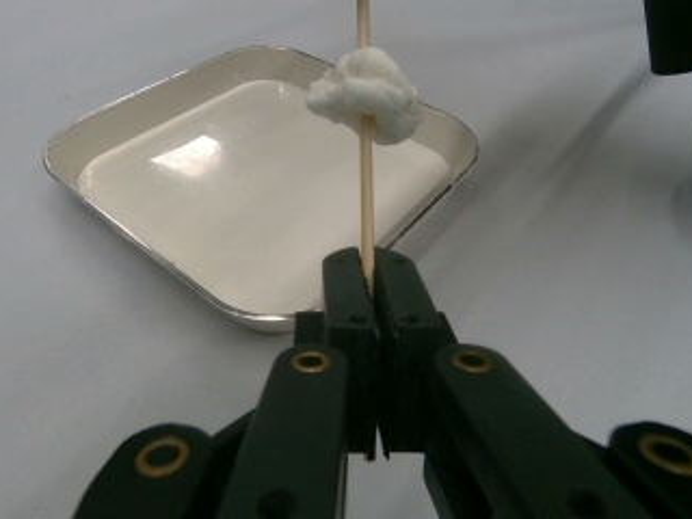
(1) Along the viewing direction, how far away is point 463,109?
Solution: 27.4cm
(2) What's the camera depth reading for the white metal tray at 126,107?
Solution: 21.8cm
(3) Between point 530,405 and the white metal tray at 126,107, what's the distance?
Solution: 22.2cm
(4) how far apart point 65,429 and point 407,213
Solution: 14.9cm
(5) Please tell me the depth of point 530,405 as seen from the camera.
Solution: 6.3cm
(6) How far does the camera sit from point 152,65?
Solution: 27.8cm
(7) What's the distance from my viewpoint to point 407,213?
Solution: 20.5cm
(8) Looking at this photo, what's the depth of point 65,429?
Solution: 13.3cm
